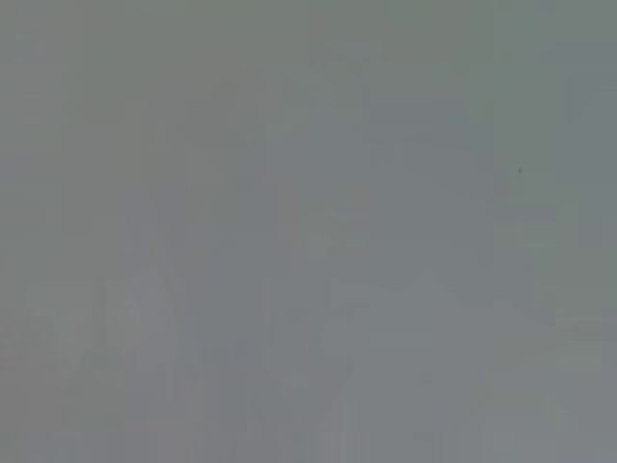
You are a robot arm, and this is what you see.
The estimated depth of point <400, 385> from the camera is 338 mm.
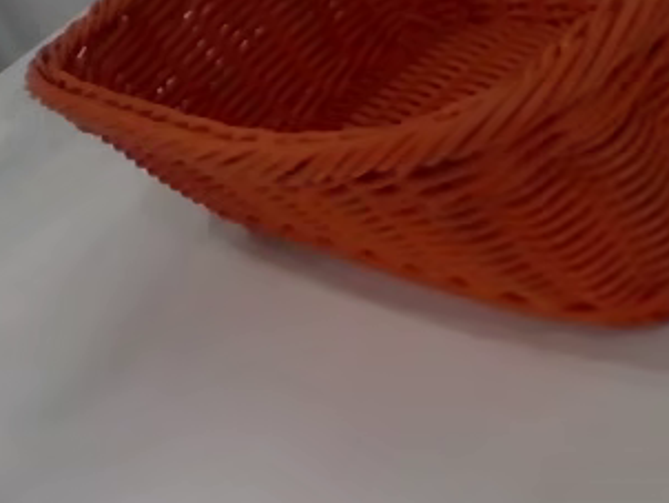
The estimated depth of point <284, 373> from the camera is 428 mm.
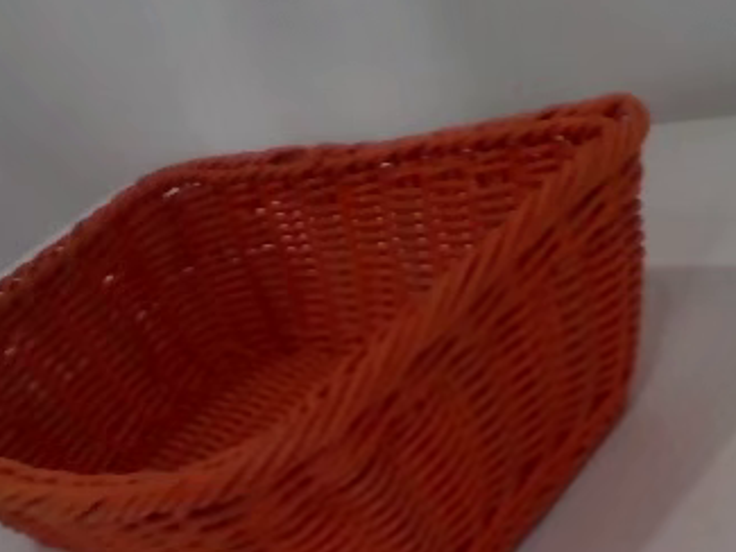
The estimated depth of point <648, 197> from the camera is 588 mm.
